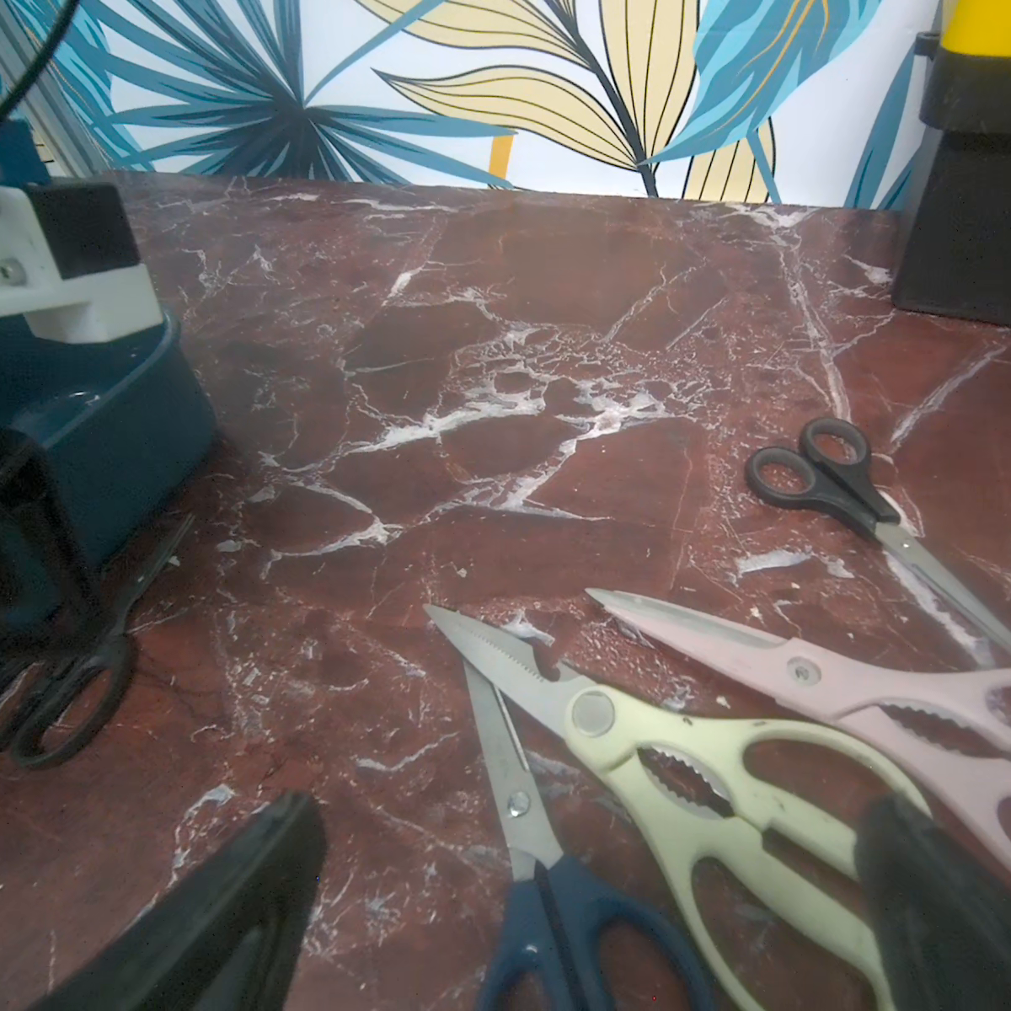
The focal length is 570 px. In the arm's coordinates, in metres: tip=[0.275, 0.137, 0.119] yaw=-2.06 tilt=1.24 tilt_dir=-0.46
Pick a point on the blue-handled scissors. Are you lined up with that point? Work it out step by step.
Blue-handled scissors: pixel (562, 907)
Spot straight below the gripper: (610, 942)
Gap right in the image ≈ -0.014 m
Gap up in the image ≈ 0.006 m
Image right, in the arm's axes = (cos(yaw), sin(yaw)) = (cos(-2.06), sin(-2.06)) = (-0.470, -0.883)
Image up, in the arm's axes = (-sin(yaw), cos(yaw)) = (0.883, -0.470)
Move = gap right × image right + gap up × image up = -0.014 × (-0.470, -0.883) + 0.006 × (0.883, -0.470) = (0.012, 0.010) m
Target = tip + move = (0.275, 0.137) + (0.012, 0.010) = (0.287, 0.147) m
Length of the move = √(0.012² + 0.010²) = 0.016 m
Lined up (within 0.02 m)? 0.016 < 0.02, so yes
